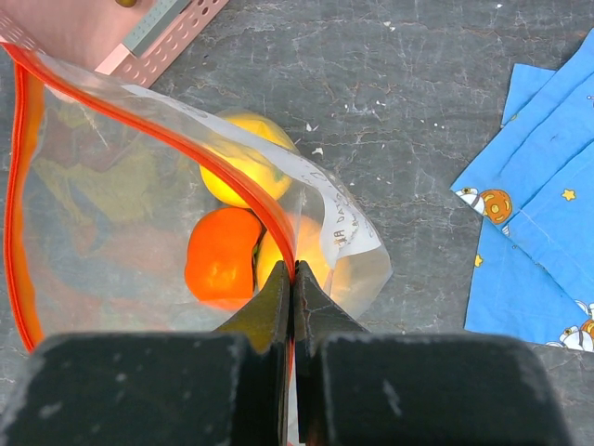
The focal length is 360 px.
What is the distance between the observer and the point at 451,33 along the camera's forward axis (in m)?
0.35

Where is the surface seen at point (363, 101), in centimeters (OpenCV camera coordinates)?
(6.6, -12.0, 35.6)

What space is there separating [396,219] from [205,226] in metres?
0.18

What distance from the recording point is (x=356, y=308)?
0.35 metres

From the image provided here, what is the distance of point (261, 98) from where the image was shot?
0.36 meters

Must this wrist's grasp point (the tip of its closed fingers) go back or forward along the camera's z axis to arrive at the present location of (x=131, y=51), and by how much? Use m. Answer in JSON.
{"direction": "forward", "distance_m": 0.128}

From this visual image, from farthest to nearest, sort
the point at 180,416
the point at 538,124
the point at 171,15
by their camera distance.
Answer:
1. the point at 538,124
2. the point at 171,15
3. the point at 180,416

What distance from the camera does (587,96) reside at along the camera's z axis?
0.34 metres

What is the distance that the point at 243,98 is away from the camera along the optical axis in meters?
0.36

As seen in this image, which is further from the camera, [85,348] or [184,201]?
[184,201]

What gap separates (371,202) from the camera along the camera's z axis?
35.6cm

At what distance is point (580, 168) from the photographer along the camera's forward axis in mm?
343

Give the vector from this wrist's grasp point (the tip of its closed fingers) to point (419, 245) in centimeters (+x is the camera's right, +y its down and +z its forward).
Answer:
(12.3, 0.4, 20.5)

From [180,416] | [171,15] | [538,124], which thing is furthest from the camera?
[538,124]

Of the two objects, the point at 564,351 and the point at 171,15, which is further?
the point at 564,351

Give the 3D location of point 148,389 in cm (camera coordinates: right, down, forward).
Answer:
(-1.3, 1.4, 3.1)

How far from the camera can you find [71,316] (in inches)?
14.26

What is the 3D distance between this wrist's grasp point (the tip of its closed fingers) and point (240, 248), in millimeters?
147

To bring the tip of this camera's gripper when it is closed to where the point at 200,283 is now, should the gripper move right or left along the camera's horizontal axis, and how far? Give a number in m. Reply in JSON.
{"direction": "left", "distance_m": 0.075}

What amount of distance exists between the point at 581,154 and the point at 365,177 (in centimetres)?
20.6

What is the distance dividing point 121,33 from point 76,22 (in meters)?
0.05

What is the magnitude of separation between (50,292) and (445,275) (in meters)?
0.40

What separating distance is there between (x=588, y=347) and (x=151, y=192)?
1.493 ft

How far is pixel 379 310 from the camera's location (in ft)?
1.17

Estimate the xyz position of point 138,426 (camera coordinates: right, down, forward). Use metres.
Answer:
(-0.013, 0.017, 0.029)

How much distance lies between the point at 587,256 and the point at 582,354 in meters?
0.10

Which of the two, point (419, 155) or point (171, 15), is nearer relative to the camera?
point (171, 15)
